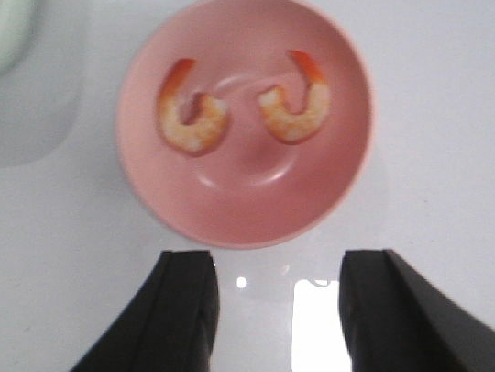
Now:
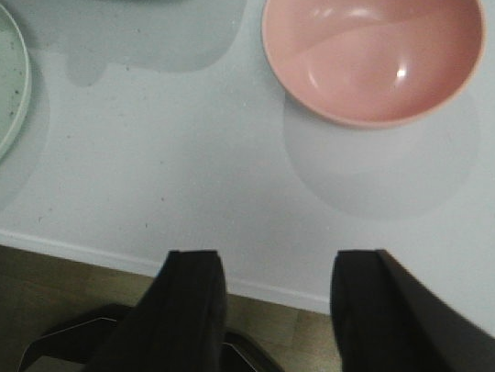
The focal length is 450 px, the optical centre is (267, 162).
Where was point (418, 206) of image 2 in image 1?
[307, 273]
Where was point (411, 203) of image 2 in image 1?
[299, 271]
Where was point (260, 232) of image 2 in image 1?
hidden
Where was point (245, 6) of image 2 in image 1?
[82, 71]
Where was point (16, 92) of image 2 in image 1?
out of view
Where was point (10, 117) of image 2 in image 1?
out of view
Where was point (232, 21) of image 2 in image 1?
[71, 92]
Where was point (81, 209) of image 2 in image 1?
out of view
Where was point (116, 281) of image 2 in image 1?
hidden
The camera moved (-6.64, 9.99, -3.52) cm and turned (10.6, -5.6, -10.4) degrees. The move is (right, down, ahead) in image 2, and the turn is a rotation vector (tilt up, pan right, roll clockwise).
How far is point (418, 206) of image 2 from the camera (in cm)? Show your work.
In image 1: (307, 273)
Lens distortion: small
With the camera's turn undone = (307, 273) rotated by (-10.6, 5.6, 10.4) degrees = (326, 378)
Parallax in y = 378 - 206 = 172 px
Pixels from centre = 378 - 162 = 216 px
Depth = (focal length * move down - pixels from centre * move ahead) / parallax = (450 * 9.99 - 216 * (-3.52)) / 172 = (4495.5 - (-760.32)) / 172 = 5255.82 / 172 = 30.6 cm
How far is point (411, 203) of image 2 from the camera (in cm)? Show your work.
In image 1: (299, 271)
Lens distortion: small
With the camera's turn undone = (299, 271) rotated by (-10.6, 5.6, 10.4) degrees = (317, 374)
Parallax in y = 374 - 203 = 171 px
Pixels from centre = 374 - 162 = 212 px
Depth = (focal length * move down - pixels from centre * move ahead) / parallax = (450 * 9.99 - 212 * (-3.52)) / 171 = (4495.5 - (-746.24)) / 171 = 5241.74 / 171 = 30.7 cm
